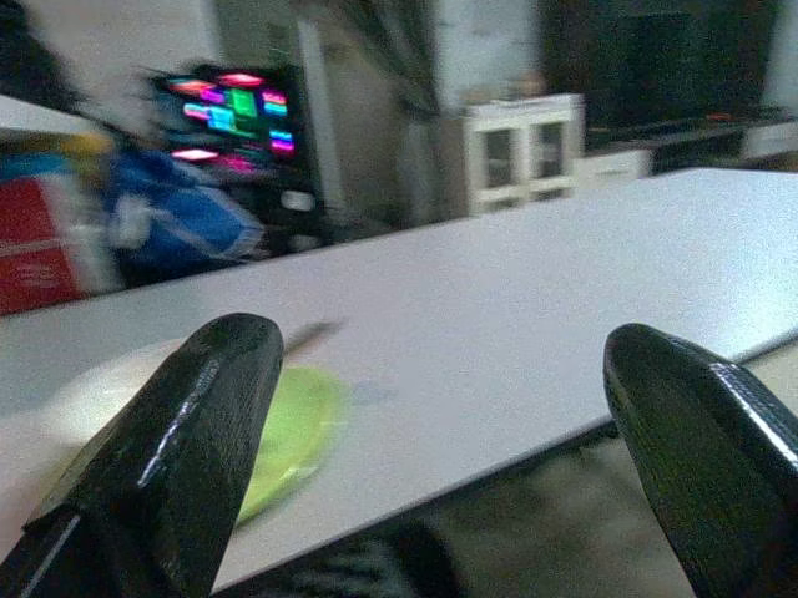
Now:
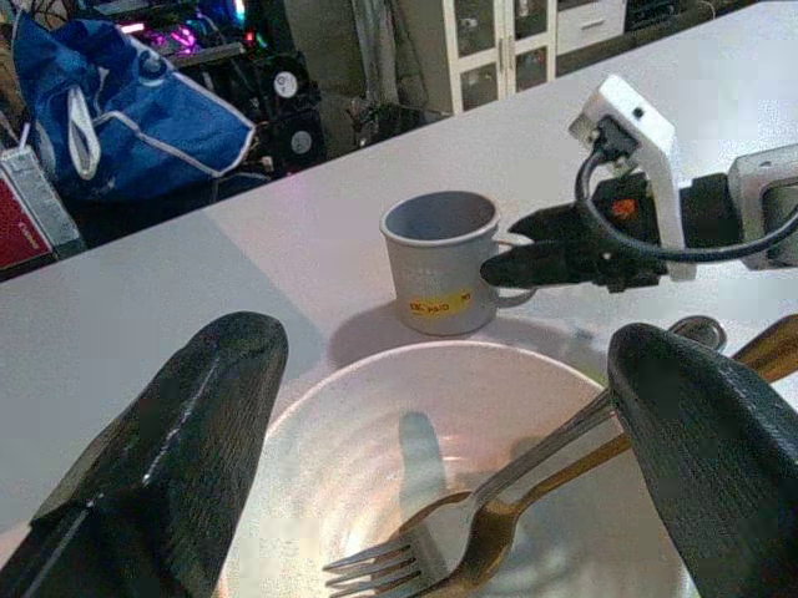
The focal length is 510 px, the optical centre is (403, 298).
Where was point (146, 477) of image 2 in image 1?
on the gripper
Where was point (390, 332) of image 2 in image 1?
hidden
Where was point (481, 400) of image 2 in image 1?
hidden
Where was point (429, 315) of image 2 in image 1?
hidden
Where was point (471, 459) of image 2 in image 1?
hidden
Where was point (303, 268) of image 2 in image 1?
hidden
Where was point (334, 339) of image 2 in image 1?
hidden
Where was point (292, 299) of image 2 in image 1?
hidden
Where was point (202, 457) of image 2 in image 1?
on the gripper
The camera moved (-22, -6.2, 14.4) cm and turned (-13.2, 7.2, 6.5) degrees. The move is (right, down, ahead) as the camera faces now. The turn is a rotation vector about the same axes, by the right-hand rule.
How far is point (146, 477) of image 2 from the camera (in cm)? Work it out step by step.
Match in image 1: it moves with the camera, so can't triangulate
Depth by eye ≈ 5.7 cm
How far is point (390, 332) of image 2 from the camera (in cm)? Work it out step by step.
Match in image 1: hidden, so can't triangulate
Depth by eye ≈ 36.2 cm
